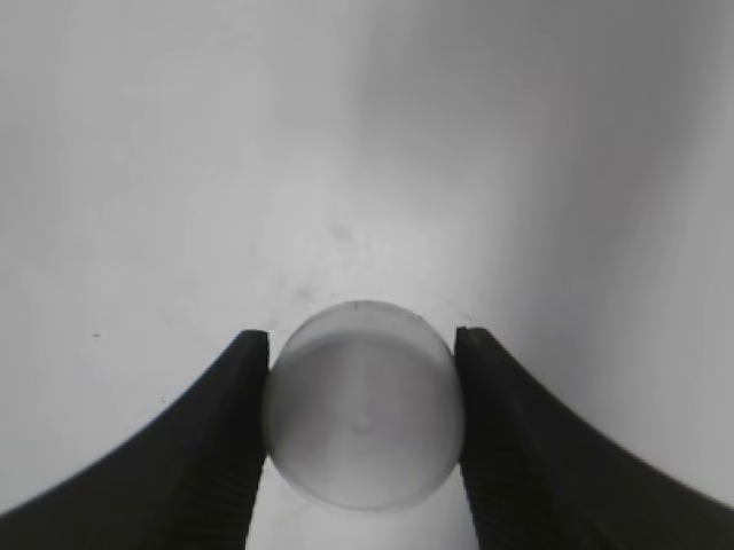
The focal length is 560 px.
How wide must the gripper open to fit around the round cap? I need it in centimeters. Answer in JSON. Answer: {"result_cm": 3.8}
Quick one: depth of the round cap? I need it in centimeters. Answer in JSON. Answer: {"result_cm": 10.6}
